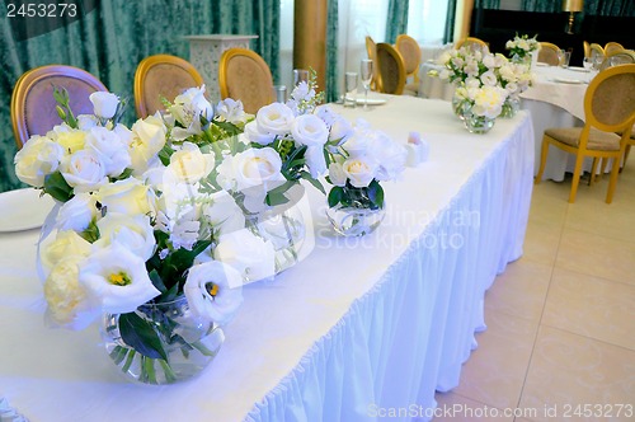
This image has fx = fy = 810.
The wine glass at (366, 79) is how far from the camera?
301.8 centimetres.
